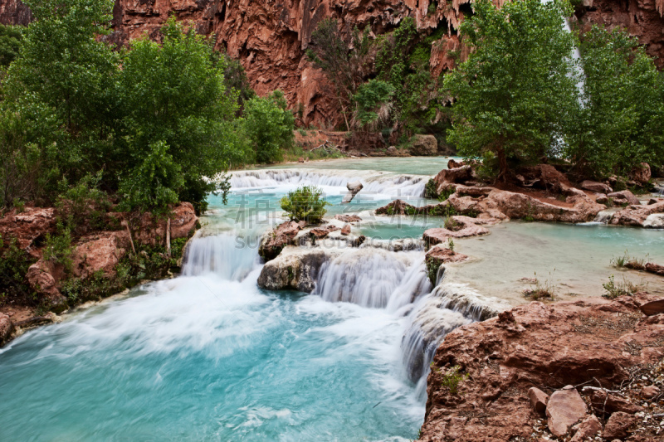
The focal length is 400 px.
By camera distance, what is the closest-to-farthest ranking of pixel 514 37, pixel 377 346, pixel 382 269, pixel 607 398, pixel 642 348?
pixel 607 398 < pixel 642 348 < pixel 377 346 < pixel 382 269 < pixel 514 37

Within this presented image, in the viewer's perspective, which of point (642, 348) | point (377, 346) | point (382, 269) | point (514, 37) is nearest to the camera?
point (642, 348)

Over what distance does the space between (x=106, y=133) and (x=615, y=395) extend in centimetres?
1064

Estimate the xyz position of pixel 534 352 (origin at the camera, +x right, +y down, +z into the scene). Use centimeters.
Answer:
(179, 116, 357)

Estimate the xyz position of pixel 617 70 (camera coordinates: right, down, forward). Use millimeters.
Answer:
(11976, -6345, 17000)

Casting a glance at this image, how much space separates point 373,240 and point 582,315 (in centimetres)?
524

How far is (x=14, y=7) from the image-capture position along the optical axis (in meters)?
47.6

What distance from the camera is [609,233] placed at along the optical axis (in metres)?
9.59

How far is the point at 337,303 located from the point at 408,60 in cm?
3664

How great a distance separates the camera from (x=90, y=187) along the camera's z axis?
31.7ft

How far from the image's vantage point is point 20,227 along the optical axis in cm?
789

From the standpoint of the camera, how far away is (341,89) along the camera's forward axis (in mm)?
41312

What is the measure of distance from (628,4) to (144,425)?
132ft

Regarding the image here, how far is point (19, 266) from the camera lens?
7.68 m

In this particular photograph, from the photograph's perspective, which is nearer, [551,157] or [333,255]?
[333,255]

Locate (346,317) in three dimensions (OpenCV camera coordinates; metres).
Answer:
(0.27, 1.80, 7.58)

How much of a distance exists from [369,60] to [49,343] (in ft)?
128

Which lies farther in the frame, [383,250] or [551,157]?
[551,157]

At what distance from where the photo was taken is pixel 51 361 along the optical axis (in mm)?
6246

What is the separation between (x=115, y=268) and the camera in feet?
28.5

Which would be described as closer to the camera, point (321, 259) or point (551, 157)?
point (321, 259)

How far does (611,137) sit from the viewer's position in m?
14.2

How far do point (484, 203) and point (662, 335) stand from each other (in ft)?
28.3
